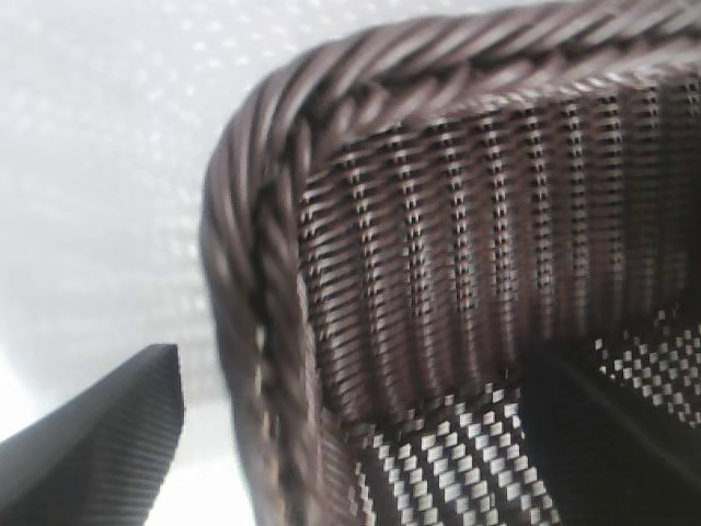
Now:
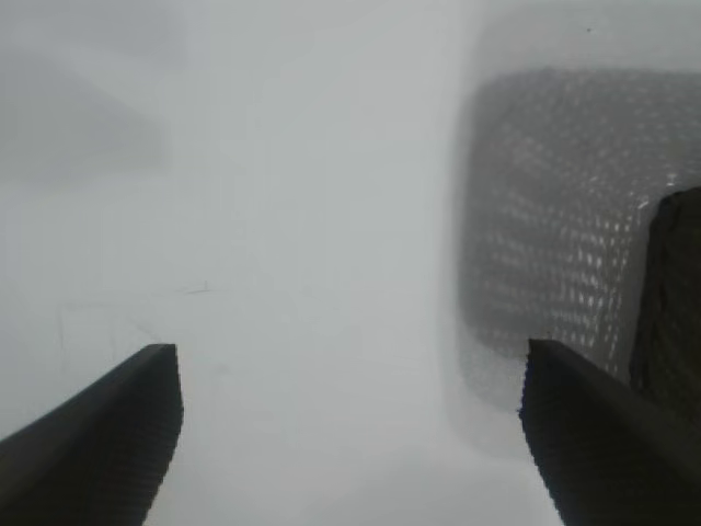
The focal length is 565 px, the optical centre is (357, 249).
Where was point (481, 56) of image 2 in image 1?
out of view
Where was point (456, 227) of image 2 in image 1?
out of view
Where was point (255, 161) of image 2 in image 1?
out of view
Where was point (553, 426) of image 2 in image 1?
on the gripper
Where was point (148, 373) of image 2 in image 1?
on the gripper
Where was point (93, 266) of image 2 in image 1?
out of view
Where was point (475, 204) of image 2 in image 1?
out of view
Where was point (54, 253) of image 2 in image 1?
out of view
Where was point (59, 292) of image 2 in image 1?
out of view
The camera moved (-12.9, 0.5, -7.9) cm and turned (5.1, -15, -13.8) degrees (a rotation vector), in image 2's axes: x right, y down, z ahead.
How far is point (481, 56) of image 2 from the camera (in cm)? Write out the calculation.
In image 1: out of view, so can't triangulate
Depth by eye ≈ 27.5 cm
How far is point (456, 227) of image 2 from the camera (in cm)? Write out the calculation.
In image 1: out of view, so can't triangulate
Depth by eye ≈ 29.1 cm
